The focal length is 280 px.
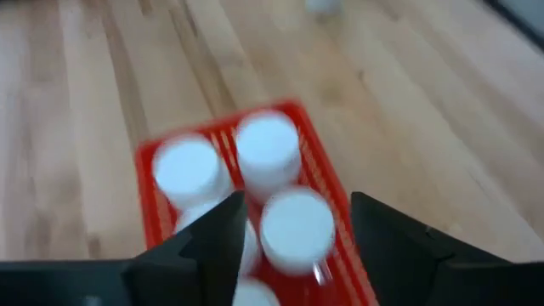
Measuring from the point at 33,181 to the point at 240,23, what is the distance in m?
0.246

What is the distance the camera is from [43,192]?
22.1cm

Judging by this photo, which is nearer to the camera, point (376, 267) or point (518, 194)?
point (376, 267)

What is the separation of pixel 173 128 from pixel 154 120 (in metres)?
0.022

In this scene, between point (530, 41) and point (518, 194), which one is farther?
point (530, 41)

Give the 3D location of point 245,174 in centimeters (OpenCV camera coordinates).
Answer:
(-1.7, 1.1, 16.4)

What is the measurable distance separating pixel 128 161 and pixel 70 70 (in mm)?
132

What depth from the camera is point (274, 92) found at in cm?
26.2

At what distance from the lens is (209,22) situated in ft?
0.999

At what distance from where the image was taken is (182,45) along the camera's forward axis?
0.952 ft

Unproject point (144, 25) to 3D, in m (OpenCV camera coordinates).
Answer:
(-0.144, -0.146, 0.304)

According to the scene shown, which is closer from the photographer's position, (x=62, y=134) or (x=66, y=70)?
(x=62, y=134)

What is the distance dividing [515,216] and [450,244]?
0.202 metres

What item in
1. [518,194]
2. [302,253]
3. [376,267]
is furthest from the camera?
[518,194]

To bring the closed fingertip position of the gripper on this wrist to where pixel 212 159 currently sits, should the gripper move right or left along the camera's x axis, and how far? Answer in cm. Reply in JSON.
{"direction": "left", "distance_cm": 4.4}

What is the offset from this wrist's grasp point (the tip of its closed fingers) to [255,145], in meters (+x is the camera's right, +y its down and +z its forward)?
(-0.021, -0.025, 0.045)

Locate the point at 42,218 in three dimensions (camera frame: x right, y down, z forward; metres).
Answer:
(-0.180, 0.049, 0.212)

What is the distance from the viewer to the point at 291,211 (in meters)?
0.138

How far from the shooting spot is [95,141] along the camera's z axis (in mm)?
241

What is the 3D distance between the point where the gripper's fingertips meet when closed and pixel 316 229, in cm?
3.1

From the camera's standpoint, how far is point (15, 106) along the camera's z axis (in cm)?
25.9

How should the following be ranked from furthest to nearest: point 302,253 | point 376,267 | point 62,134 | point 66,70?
point 66,70 > point 62,134 > point 302,253 > point 376,267

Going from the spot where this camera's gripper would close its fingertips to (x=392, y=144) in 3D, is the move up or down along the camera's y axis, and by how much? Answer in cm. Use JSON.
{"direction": "up", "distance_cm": 2.8}

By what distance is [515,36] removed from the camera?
287 millimetres

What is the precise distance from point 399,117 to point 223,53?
18.4 cm

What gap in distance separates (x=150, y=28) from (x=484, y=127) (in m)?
0.348

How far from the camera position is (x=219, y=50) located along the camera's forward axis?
11.25 inches
